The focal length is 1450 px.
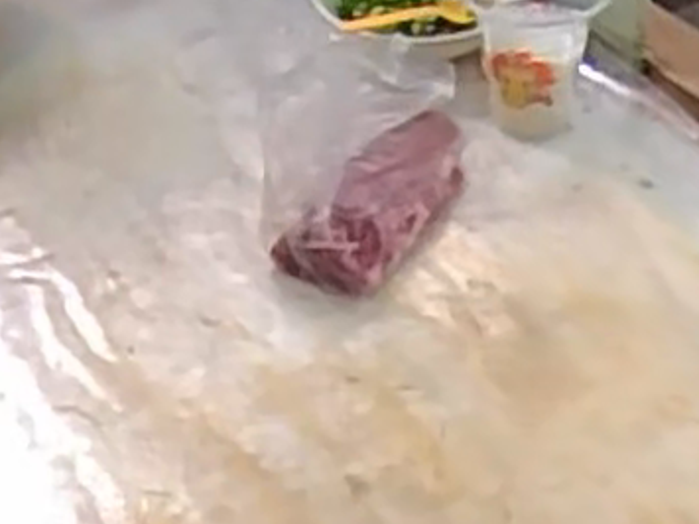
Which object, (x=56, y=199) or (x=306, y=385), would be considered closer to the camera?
(x=306, y=385)

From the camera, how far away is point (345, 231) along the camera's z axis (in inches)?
30.93

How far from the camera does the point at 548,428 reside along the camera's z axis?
2.331ft

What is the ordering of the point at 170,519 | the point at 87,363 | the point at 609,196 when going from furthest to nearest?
the point at 609,196 > the point at 87,363 > the point at 170,519

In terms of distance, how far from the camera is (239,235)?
826mm

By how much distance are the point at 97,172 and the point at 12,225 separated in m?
0.06

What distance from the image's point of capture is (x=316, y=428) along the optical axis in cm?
72.2

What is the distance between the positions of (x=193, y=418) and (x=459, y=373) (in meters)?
0.14

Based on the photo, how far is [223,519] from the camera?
0.69m

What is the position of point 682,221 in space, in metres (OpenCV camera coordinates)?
(0.187, -0.023, 0.837)

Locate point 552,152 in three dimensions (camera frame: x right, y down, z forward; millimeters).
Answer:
(122, -66, 888)

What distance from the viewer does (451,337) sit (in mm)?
773

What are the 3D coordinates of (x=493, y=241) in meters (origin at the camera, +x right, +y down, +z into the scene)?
(0.080, -0.012, 0.829)

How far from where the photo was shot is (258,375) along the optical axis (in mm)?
754

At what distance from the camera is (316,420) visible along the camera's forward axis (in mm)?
725

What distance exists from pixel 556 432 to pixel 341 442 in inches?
4.07

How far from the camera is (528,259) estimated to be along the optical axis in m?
0.81

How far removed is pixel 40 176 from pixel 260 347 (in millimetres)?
214

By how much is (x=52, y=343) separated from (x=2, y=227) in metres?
0.12

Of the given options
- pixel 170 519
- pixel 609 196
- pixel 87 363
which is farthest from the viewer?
pixel 609 196

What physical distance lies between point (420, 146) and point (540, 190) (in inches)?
2.92

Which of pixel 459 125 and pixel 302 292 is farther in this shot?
pixel 459 125

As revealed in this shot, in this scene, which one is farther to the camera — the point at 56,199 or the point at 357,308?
the point at 56,199
